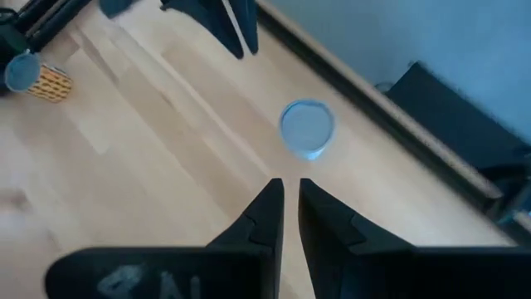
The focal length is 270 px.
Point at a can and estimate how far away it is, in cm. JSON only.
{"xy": [307, 129], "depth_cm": 31.5}
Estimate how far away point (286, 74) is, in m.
0.413
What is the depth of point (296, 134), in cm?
31.6
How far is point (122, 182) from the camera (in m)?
0.431
